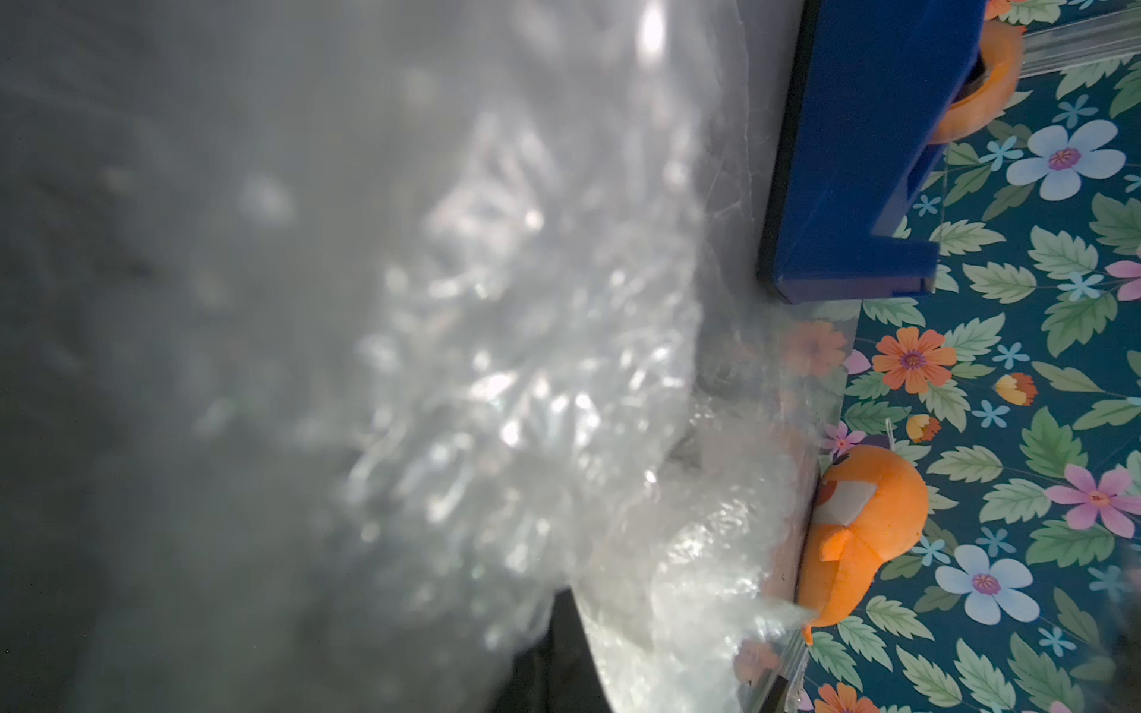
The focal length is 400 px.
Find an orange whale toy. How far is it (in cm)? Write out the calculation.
Position in the image: (869, 513)
Opposite edges: (798, 585), (911, 465)
Size in pixels = √((911 - 798)² + (585 - 465)²) = 165 px
Physical size ≈ 17.5 cm
Depth = focal length × physical size / size in pixels = 400 × 17.5 / 165 = 42.4 cm
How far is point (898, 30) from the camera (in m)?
0.176
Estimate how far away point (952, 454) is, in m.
0.529
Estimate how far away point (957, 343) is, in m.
0.529
